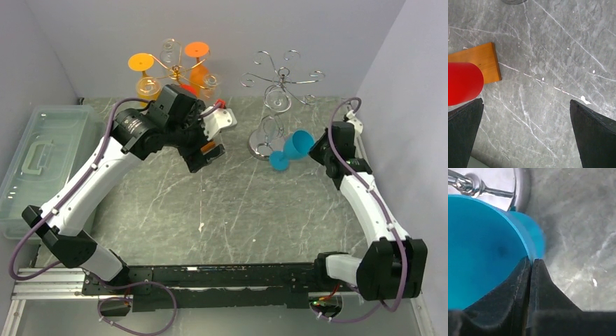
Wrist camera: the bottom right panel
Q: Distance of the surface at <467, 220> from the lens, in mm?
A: It's 194 millimeters away.
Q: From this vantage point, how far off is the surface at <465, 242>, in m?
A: Looks like 0.203 meters.
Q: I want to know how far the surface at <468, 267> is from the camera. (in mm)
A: 207 millimeters or so.
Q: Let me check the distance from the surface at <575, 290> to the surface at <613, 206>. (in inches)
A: 4.1 inches
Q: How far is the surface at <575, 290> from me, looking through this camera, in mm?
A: It's roughly 315 millimeters from the lens.
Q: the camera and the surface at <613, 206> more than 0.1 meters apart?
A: Yes.
